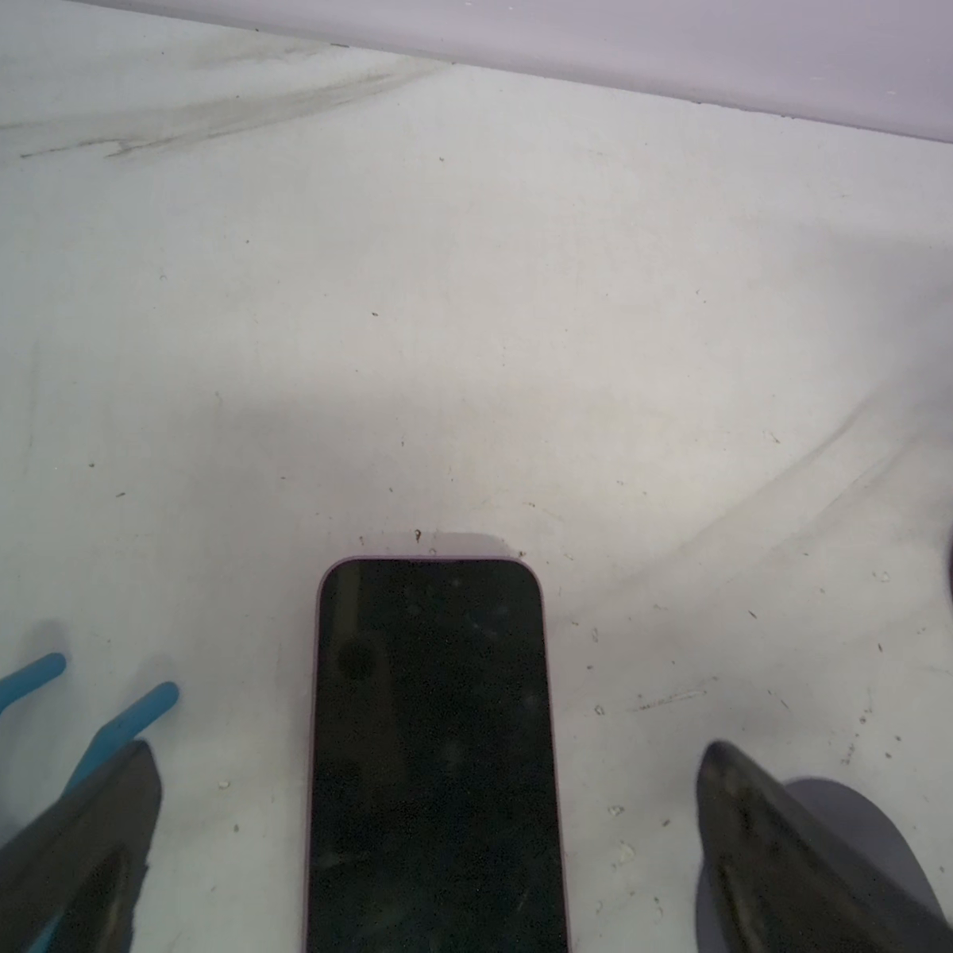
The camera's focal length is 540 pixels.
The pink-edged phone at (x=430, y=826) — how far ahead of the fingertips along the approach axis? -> Estimated 28 mm.
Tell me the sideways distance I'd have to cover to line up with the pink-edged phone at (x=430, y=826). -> It comes to 1 mm left.
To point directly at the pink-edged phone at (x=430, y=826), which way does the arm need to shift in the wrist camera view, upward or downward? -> Down, as the camera sees it.
